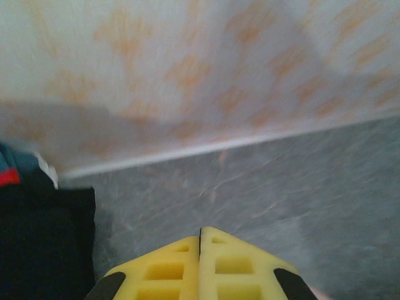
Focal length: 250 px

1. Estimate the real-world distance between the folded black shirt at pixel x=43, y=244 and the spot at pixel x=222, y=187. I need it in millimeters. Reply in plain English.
They're about 261 millimetres apart.
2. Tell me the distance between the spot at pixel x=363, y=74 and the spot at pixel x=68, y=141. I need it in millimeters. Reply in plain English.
approx 494 millimetres
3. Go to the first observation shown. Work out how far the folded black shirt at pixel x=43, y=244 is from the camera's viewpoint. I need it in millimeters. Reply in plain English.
About 232 millimetres.
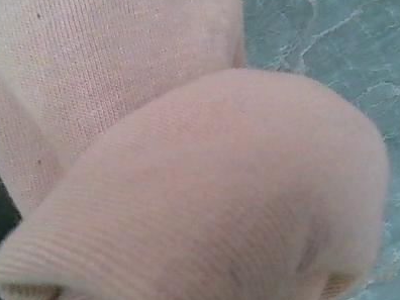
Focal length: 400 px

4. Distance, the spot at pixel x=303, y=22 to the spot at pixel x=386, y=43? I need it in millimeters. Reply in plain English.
Best guess: 66 millimetres.
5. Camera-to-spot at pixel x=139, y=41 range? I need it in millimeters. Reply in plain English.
85 millimetres or so.
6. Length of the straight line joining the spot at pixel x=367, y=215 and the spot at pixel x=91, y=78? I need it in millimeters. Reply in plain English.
Roughly 59 millimetres.
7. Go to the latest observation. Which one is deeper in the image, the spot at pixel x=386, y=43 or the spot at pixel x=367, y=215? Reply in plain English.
the spot at pixel x=386, y=43
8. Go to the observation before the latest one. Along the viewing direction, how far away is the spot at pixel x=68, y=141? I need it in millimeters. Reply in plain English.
Roughly 366 millimetres.
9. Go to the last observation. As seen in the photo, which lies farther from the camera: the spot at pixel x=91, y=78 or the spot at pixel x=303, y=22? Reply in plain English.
The spot at pixel x=303, y=22, I'd say.
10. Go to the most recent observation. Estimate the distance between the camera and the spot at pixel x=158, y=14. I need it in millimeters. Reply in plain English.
About 88 millimetres.
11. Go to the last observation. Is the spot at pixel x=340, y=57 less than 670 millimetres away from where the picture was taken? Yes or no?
yes
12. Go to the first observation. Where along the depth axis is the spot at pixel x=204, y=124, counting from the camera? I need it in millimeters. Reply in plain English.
The spot at pixel x=204, y=124 sits about 418 millimetres away.
